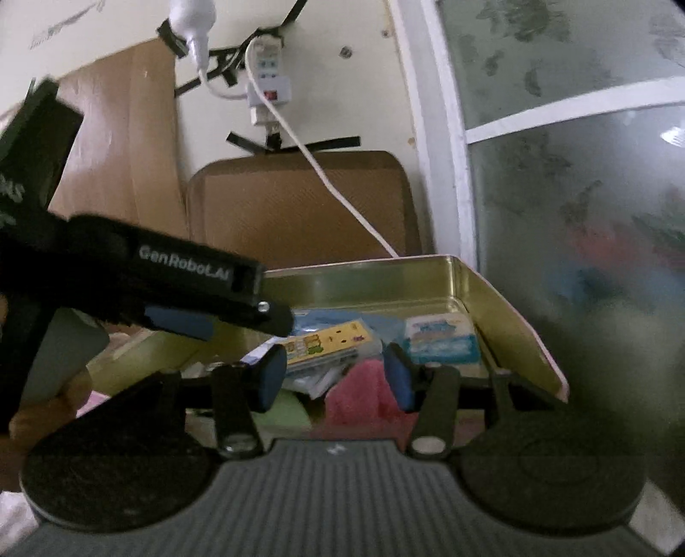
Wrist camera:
(1) Give me the range from the camera to the spot at pixel <199, 198>. Measure in cm.
Solution: approx. 47.2cm
(2) How far off is the spot at pixel <124, 106> from whoever took this picture? Measure in cm.
Solution: approx. 41.8cm
(3) From this vantage point, how far off is the spot at pixel <287, 224>? Measure in cm.
Solution: approx. 47.9cm
(4) What's the 3D distance the spot at pixel <124, 106> to the spot at pixel <266, 381>? Measure in cm.
Solution: approx. 59.2cm
(5) Work out how far the spot at pixel <266, 381> is from the camera's viewpoint. Measure in cm.
Solution: approx. 9.5cm
